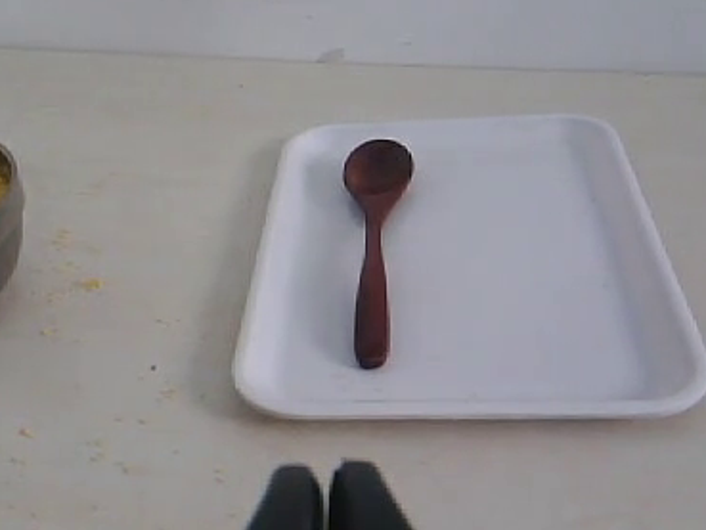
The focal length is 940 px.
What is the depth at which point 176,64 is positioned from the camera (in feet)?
2.341

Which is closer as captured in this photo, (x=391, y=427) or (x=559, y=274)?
(x=391, y=427)

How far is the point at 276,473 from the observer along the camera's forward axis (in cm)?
36.2

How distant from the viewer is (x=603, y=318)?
431 millimetres

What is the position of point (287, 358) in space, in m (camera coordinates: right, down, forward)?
(-0.029, 0.042, 0.417)

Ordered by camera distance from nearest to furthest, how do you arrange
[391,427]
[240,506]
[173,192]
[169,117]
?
[240,506] → [391,427] → [173,192] → [169,117]

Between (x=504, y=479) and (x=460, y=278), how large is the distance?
0.131 meters

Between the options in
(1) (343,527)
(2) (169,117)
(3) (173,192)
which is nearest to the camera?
(1) (343,527)

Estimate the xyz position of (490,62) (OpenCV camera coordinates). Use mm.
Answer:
(97, -142, 668)

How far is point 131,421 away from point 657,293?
0.791 ft

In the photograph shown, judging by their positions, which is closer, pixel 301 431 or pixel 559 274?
pixel 301 431

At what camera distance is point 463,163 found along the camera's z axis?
0.558m

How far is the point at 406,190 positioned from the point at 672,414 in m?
0.210

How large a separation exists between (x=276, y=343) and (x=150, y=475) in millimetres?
86

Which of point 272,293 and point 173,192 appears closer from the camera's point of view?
point 272,293

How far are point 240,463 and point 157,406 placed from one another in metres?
0.053

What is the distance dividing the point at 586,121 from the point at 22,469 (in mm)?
376

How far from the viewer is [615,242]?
1.569 ft

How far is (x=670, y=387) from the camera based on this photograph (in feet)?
1.265

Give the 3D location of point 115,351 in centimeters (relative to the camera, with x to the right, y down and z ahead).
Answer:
(-10.9, 4.0, 43.2)

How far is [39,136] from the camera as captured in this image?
625 mm

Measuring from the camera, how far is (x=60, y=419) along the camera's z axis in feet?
1.301

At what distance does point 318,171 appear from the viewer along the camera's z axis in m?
0.556
